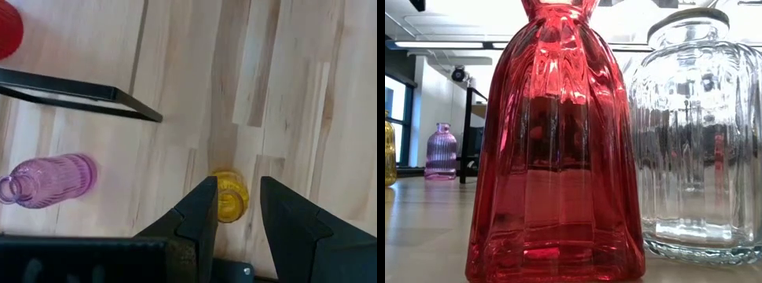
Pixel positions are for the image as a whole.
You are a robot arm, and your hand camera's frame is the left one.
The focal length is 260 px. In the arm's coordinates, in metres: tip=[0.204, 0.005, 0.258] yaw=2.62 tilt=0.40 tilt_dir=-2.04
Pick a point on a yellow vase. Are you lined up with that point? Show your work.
Yellow vase: pixel (228, 196)
Where the gripper would land: (231, 165)
Error right in the image ≈ -0.005 m
Error up in the image ≈ -0.030 m
Image right, in the arm's axes = (cos(yaw), sin(yaw)) = (cos(2.62), sin(2.62)) = (-0.867, 0.498)
Image up, in the arm's axes = (-sin(yaw), cos(yaw)) = (-0.498, -0.867)
Move = error right × image right + error up × image up = -0.005 × (-0.867, 0.498) + (-0.030) × (-0.498, -0.867) = (0.019, 0.024) m
New position = tip + move = (0.204, 0.005) + (0.019, 0.024) = (0.223, 0.029) m
Length of the move = √(0.019² + 0.024²) = 0.031 m
Lined up (within 0.02 m)? 0.031 ≥ 0.02, so no
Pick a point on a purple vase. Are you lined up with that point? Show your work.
Purple vase: pixel (45, 180)
Where the gripper would land: (231, 165)
Error right in the image ≈ -0.215 m
Error up in the image ≈ -0.013 m
Image right, in the arm's axes = (cos(yaw), sin(yaw)) = (cos(2.62), sin(2.62)) = (-0.867, 0.498)
Image up, in the arm's axes = (-sin(yaw), cos(yaw)) = (-0.498, -0.867)
Move = error right × image right + error up × image up = -0.215 × (-0.867, 0.498) + (-0.013) × (-0.498, -0.867) = (0.193, -0.096) m
New position = tip + move = (0.204, 0.005) + (0.193, -0.096) = (0.397, -0.091) m
Length of the move = √(0.193² + (-0.096)²) = 0.216 m
Lined up (within 0.02 m)? 0.216 ≥ 0.02, so no
